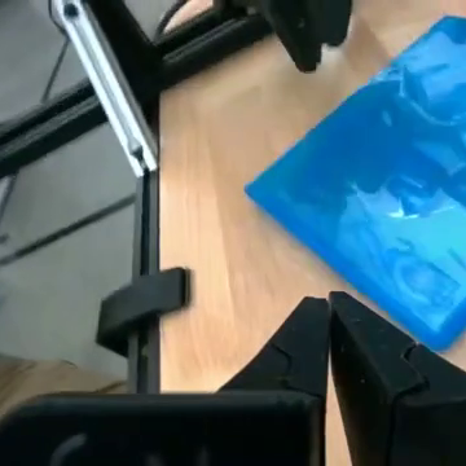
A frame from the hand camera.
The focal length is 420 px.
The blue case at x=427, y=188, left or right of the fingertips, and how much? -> Right by 0.054 m
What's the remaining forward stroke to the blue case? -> 0.091 m
